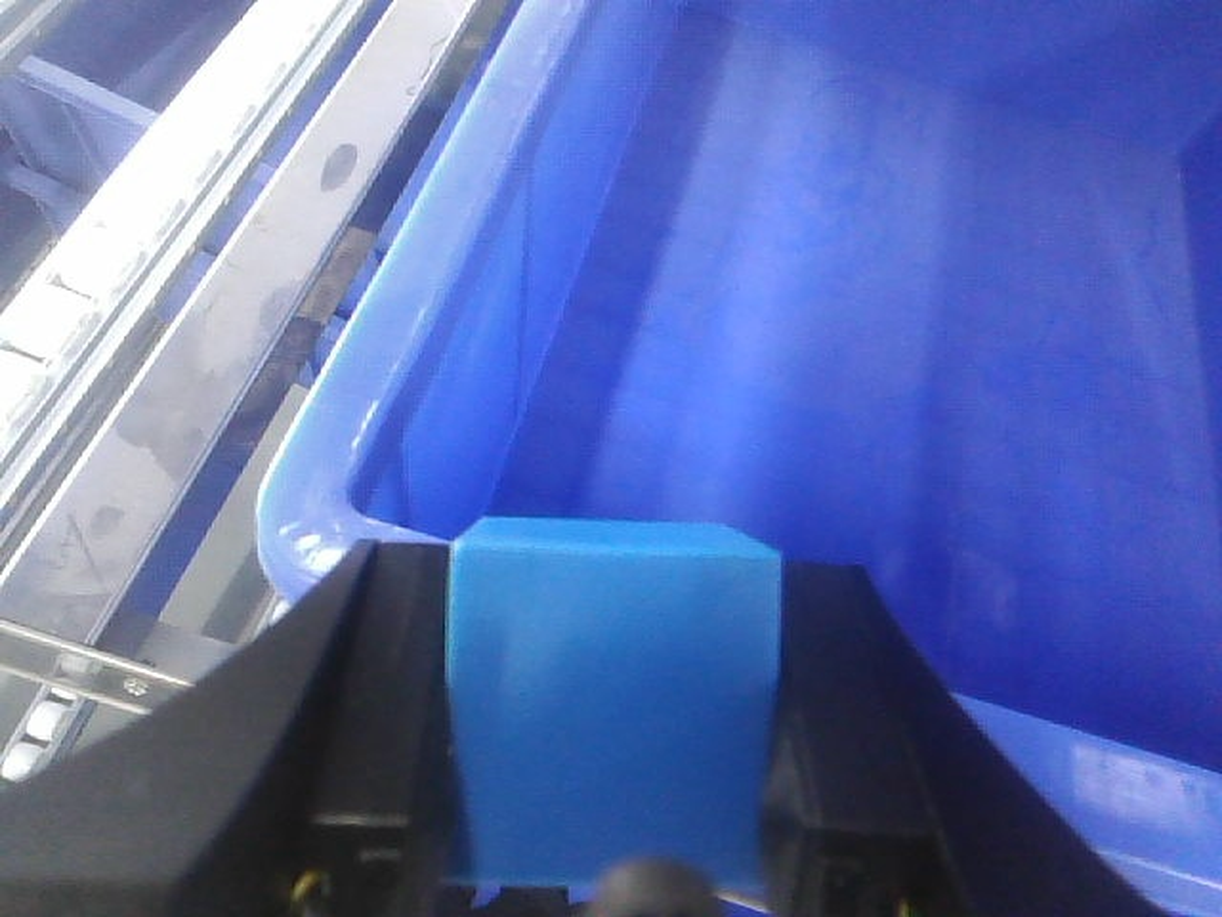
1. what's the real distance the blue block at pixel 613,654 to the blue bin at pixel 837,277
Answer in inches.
About 15.9 in, straight-line.
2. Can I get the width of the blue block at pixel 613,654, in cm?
Around 3.3 cm across.
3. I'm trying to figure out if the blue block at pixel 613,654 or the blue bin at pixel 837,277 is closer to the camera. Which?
Closer: the blue block
